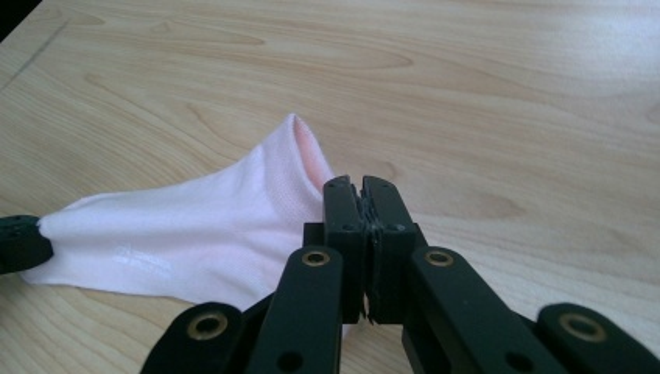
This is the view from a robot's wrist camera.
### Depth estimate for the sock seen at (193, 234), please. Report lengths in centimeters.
14.4 cm

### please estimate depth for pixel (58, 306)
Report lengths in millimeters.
172 mm

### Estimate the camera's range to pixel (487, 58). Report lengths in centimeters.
16.3 cm

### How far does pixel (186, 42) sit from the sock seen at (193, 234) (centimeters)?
16.3 cm

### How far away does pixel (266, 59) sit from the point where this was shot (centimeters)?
20.9 cm

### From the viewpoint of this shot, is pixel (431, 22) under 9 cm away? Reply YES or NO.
NO

